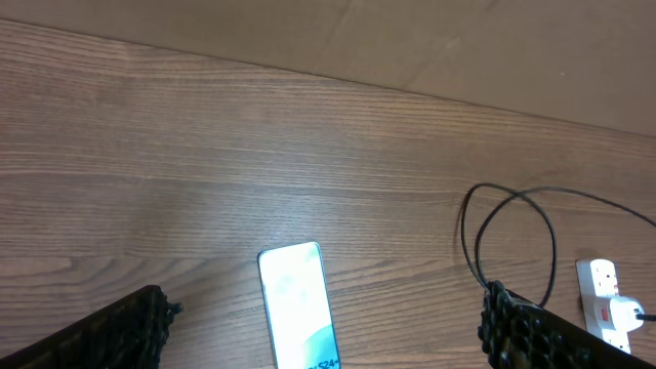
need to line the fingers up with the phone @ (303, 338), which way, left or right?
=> left
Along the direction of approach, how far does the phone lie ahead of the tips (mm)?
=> 199 millimeters
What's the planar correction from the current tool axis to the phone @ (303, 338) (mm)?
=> left 29 millimeters, down 260 millimeters
